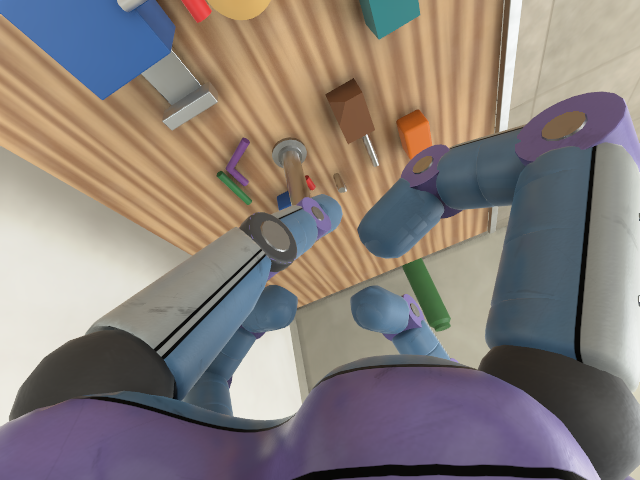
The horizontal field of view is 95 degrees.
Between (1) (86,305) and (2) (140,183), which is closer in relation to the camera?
(2) (140,183)

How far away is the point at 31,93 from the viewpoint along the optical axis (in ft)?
1.390

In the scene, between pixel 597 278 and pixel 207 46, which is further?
pixel 207 46

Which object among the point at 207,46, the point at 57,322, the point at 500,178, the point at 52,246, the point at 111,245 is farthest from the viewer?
the point at 111,245

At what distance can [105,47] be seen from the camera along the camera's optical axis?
324 mm

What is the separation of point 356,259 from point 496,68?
0.621 m

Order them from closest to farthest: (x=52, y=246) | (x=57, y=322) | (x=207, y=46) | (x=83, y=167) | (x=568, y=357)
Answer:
(x=568, y=357) < (x=207, y=46) < (x=83, y=167) < (x=57, y=322) < (x=52, y=246)

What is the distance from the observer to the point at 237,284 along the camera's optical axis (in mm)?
77

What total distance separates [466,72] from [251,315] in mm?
607

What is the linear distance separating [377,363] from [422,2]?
564mm

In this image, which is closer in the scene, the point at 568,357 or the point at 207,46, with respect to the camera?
the point at 568,357

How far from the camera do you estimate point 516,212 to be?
0.069 meters

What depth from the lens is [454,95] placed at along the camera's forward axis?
575 mm

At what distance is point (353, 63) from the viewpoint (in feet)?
1.596

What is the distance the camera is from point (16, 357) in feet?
2.018

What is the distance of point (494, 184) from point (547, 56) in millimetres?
1925

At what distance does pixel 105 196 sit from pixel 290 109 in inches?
15.95

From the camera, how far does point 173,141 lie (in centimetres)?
52.6

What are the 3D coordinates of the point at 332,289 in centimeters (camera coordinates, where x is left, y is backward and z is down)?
(-4.8, -113.1, 19.0)

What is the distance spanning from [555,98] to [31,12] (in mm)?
2172

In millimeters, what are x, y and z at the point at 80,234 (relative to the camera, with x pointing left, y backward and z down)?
(692, -853, -16)

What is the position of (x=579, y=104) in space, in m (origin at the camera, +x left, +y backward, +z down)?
(-0.063, -0.071, -0.033)

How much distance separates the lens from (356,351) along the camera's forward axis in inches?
105.91
